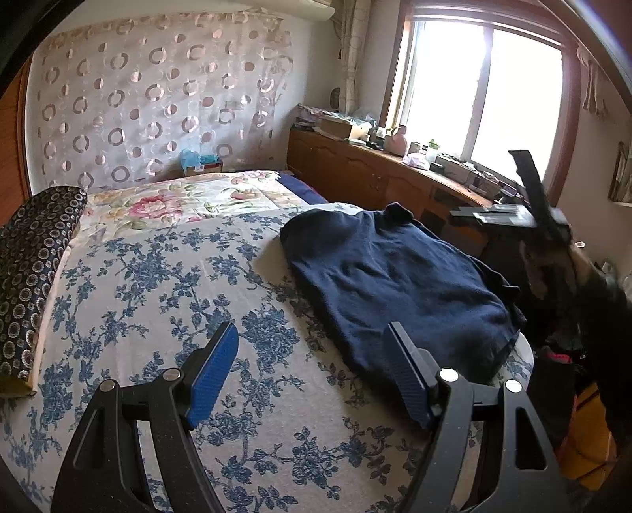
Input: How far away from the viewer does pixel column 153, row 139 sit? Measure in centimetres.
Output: 137.8cm
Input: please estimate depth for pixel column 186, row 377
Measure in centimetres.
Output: 7.0cm
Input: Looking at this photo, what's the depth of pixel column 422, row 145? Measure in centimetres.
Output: 144.0cm
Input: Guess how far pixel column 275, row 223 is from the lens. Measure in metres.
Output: 0.377m
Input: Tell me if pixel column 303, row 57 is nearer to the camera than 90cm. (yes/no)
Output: no
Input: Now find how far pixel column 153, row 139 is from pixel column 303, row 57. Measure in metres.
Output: 1.451m
